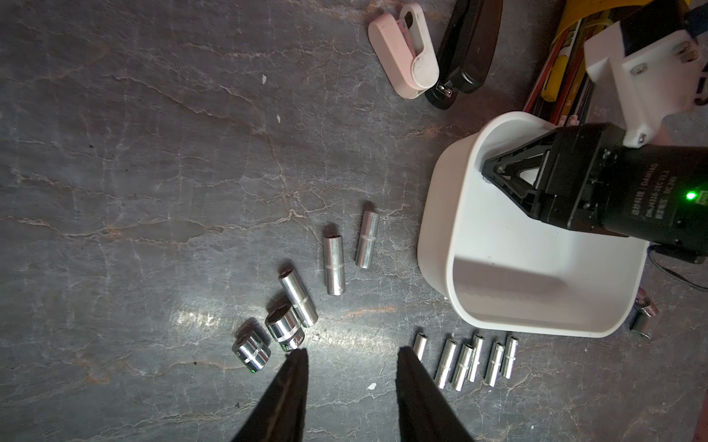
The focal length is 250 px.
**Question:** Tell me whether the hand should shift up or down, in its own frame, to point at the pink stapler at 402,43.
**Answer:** up

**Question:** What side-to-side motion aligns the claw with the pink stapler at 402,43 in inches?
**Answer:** 1.6 in to the right

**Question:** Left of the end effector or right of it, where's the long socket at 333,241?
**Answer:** left

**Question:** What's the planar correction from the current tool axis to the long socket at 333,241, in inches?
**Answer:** 0.6 in to the left, 0.9 in down

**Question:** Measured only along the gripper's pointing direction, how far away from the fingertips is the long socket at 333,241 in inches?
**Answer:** 4.7 in

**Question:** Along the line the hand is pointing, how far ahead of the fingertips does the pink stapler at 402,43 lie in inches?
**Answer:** 7.1 in

